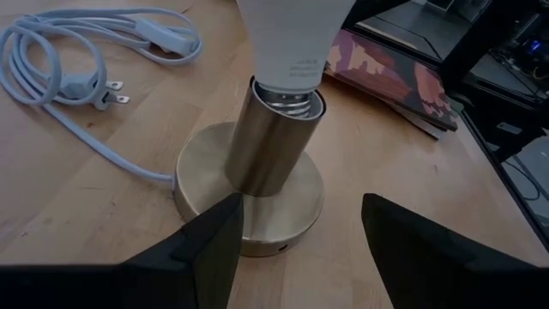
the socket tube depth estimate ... 14 cm
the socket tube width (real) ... 4 cm
